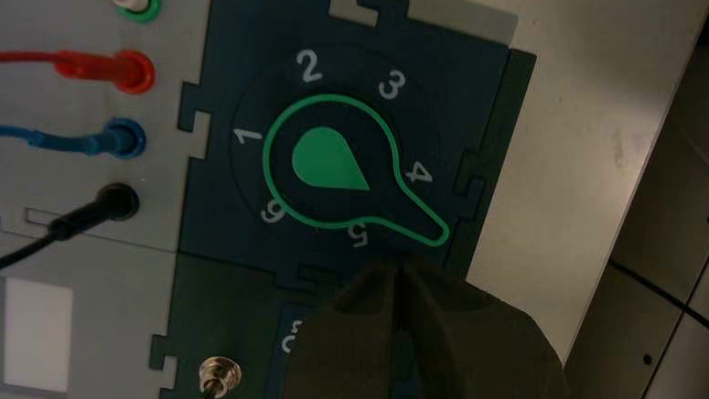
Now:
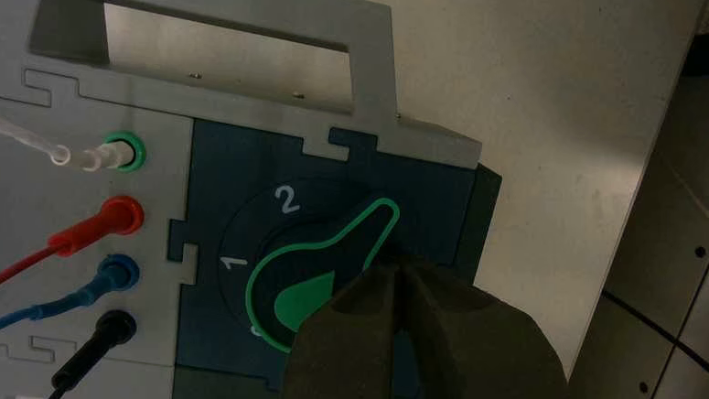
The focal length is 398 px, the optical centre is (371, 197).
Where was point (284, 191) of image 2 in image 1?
[306, 56]
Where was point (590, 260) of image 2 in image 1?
[607, 203]
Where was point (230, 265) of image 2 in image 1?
[243, 139]
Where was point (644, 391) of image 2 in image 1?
[648, 363]
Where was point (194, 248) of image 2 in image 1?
[206, 117]
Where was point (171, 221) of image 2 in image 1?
[184, 84]
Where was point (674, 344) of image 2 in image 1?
[683, 311]
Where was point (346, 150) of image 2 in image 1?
[375, 14]
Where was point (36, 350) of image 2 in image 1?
[30, 224]
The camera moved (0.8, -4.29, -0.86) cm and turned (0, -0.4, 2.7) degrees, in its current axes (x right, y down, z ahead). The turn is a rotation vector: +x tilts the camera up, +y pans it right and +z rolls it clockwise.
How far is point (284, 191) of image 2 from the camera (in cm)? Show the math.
In image 1: (306, 56)
Lens distortion: small
Corrected for the turn = (306, 56) rotated by (0, 0.4, -2.7) degrees = (302, 59)
Disparity in y = 59 - 191 = -132 px
Pixels from centre = 59 - 197 = -138 px
Depth = (focal length × move down - pixels from centre × move ahead) / disparity = (398 × (-4.29) - (-138) × (-0.86)) / (-132) = (-1707.42 - 118.68) / (-132) = -1826.1 / (-132) = 13.8 cm
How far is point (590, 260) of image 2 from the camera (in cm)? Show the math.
In image 1: (607, 203)
Lens distortion: small
Corrected for the turn = (607, 203) rotated by (0, 0.4, -2.7) degrees = (611, 192)
Disparity in y = 192 - 260 = -68 px
Pixels from centre = 192 - 197 = -5 px
Depth = (focal length × move down - pixels from centre × move ahead) / disparity = (398 × (-4.29) - (-5) × (-0.86)) / (-68) = (-1707.42 - 4.3) / (-68) = -1711.72 / (-68) = 25.2 cm
